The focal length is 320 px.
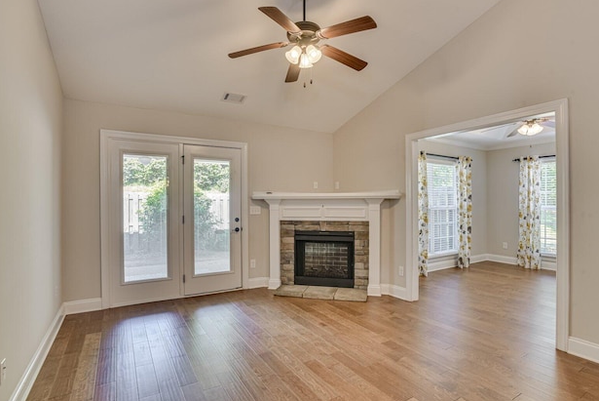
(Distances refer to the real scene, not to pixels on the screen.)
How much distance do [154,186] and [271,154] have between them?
172 cm

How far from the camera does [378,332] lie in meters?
3.11

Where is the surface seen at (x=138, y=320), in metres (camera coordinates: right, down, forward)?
(-1.75, 1.31, 3.47)

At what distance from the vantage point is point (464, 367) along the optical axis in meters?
2.44

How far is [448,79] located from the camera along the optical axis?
3550mm

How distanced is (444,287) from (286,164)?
10.0 feet

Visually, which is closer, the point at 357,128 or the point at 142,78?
the point at 142,78

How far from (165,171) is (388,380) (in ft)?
11.3

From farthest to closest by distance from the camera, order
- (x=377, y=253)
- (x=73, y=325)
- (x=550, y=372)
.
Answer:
(x=377, y=253) > (x=73, y=325) > (x=550, y=372)

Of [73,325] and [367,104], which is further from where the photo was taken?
[367,104]

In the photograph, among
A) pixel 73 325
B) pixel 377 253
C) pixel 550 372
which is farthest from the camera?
pixel 377 253

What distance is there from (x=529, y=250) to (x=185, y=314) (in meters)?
6.21

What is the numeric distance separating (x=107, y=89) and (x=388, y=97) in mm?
3459

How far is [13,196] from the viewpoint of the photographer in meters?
1.96

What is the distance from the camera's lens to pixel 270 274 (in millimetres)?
4695

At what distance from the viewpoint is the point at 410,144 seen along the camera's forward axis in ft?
13.2

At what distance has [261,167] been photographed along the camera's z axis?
15.7 feet

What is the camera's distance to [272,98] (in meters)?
4.23

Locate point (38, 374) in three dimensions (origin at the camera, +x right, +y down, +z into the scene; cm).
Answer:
(-196, 130, 240)

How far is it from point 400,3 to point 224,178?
2973mm

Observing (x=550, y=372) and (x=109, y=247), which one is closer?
(x=550, y=372)

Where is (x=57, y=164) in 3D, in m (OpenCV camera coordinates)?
(-2.52, -0.38, 3.31)

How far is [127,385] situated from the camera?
225 cm
